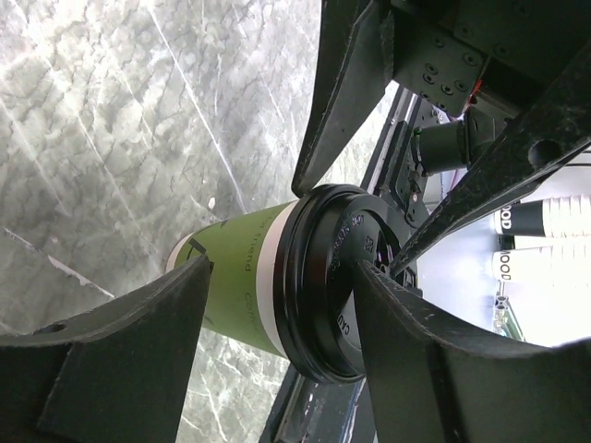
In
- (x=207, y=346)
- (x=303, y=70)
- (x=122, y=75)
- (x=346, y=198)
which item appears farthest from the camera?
(x=303, y=70)

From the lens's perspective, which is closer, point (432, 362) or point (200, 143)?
point (432, 362)

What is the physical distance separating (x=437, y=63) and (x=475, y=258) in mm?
614

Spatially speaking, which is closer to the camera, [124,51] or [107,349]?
[107,349]

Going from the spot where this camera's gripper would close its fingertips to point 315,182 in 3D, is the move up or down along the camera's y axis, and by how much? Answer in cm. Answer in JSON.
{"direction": "up", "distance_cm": 3.9}

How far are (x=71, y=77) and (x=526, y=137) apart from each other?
21.0 cm

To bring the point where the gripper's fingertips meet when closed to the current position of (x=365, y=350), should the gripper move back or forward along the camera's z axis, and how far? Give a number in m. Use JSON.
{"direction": "back", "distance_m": 0.024}

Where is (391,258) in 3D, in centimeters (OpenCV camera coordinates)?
(4.8, 1.7, 17.8)

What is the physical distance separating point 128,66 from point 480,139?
1.211 ft

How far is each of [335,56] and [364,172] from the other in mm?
272

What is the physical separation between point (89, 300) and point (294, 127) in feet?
0.689

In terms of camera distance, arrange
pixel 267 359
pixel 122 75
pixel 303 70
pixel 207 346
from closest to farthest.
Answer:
pixel 122 75, pixel 207 346, pixel 267 359, pixel 303 70

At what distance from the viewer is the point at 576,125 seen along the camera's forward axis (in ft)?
0.317

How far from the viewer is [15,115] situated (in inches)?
6.64

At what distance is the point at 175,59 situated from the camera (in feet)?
0.770

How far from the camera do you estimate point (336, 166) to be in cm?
36.2

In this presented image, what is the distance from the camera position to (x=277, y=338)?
0.144 meters

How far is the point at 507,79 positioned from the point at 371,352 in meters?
0.126

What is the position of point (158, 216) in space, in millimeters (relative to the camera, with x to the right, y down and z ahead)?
(-82, -4, 218)

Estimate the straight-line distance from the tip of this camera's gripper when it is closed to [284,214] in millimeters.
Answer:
23

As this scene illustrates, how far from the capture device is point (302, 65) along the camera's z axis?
333mm

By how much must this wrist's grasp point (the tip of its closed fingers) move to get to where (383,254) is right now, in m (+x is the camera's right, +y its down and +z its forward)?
(0.049, -0.003, 0.023)

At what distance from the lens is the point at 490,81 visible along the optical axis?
15.5 cm

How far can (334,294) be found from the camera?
13.8 cm

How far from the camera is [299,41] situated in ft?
1.094

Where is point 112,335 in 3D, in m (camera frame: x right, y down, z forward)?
(-0.037, 0.023, 0.072)
